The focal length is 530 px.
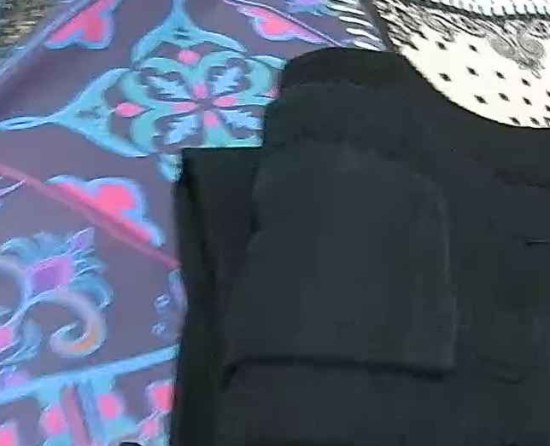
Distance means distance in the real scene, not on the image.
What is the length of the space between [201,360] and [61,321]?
0.041 m

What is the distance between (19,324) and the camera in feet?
0.429

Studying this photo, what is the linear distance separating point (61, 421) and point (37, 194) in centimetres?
7.7

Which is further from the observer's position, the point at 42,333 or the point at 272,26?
the point at 272,26

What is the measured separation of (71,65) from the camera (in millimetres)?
192

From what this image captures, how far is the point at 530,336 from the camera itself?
0.129 m

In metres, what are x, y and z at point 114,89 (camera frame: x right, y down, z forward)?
(-0.064, -0.054, 0.198)

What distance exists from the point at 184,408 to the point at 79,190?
83mm

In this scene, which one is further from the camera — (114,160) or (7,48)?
(7,48)

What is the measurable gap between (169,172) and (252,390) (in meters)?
0.099

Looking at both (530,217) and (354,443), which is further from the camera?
(530,217)

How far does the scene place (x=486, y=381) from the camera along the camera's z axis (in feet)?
0.384

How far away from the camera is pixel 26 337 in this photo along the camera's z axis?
0.423 ft

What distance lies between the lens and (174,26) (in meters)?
0.228

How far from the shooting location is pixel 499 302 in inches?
5.25

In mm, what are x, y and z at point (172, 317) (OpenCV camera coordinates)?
(-29, 26, 142)

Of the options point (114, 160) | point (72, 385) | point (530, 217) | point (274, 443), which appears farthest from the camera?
point (114, 160)

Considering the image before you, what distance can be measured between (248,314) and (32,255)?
0.075 meters

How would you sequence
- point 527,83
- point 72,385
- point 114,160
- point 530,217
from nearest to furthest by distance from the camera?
1. point 72,385
2. point 530,217
3. point 114,160
4. point 527,83

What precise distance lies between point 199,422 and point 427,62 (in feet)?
0.731

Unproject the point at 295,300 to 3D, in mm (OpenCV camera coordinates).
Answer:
(4, 17, 113)

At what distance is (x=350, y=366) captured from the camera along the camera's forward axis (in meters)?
0.106

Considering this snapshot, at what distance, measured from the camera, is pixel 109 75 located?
201mm
